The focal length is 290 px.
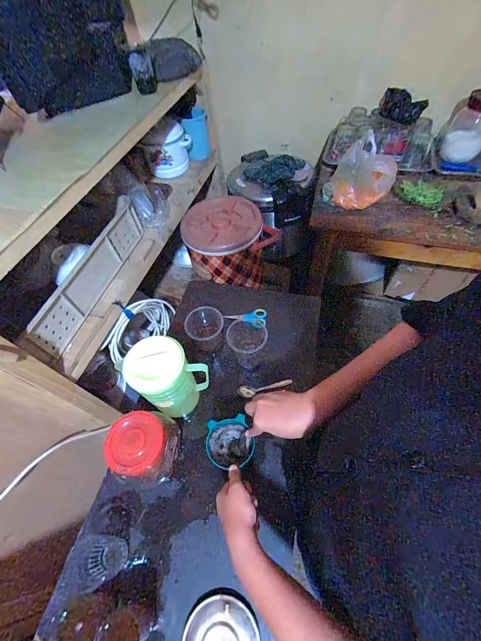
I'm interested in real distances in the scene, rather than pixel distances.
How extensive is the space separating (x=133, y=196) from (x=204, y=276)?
399 millimetres

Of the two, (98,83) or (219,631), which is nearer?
(219,631)

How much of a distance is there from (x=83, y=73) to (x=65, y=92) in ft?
0.276

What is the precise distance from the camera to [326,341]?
120.7 cm

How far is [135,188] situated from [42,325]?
63.2 centimetres

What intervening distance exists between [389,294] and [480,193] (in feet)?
1.543

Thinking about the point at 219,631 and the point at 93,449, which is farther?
the point at 93,449

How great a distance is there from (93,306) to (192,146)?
0.870m

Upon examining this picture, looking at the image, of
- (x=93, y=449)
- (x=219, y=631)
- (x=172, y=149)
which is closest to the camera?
(x=219, y=631)

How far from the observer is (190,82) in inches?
45.30

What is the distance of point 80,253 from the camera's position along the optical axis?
87.0cm

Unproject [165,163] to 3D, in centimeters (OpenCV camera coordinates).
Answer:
(-32.2, -67.7, 124.1)

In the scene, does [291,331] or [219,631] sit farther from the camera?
[291,331]

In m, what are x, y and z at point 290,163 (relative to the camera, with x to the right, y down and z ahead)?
(0.202, -0.636, 1.168)

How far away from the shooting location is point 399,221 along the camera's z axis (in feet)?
3.089

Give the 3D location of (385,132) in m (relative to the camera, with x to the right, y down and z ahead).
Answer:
(0.530, -0.687, 1.055)

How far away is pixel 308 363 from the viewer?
3.927 ft

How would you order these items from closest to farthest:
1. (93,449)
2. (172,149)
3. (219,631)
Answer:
1. (219,631)
2. (93,449)
3. (172,149)

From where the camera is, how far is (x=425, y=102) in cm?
103.3

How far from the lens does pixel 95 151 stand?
1.071 m

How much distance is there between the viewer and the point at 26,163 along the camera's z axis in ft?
2.614

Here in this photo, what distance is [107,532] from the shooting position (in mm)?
548

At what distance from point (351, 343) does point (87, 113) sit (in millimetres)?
1288
